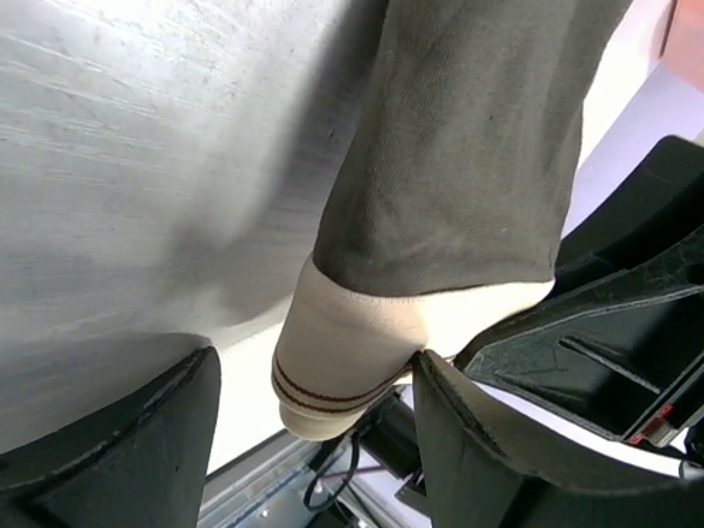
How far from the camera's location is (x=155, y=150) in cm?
8.7

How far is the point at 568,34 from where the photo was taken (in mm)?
122

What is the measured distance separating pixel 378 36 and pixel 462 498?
0.093 m

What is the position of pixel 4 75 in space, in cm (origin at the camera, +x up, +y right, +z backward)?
(2.1, -3.8, -6.1)

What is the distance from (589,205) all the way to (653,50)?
10.13 inches

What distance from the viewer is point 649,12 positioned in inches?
15.29

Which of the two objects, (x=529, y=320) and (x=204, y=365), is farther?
(x=529, y=320)

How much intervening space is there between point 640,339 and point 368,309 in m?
0.119

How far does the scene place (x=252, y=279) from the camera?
145mm

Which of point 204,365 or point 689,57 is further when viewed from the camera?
point 689,57

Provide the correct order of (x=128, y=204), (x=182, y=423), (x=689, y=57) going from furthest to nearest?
1. (x=689, y=57)
2. (x=182, y=423)
3. (x=128, y=204)

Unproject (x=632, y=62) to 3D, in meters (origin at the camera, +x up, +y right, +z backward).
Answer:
(0.171, 0.240, -0.489)

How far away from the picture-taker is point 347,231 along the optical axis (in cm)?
12.1

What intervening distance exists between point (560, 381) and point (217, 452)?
0.134m

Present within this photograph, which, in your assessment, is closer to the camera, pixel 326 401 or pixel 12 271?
pixel 12 271

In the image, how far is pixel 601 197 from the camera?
75.7 centimetres

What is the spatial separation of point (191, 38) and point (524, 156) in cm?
8.5

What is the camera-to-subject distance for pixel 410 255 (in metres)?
0.126

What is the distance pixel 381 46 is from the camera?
4.27 inches

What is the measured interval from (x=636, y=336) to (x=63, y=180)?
186mm

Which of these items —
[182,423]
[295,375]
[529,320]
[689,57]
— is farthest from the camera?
[689,57]

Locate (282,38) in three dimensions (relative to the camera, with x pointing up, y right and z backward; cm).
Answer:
(3.8, -1.2, -9.5)

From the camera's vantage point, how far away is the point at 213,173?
4.04 inches
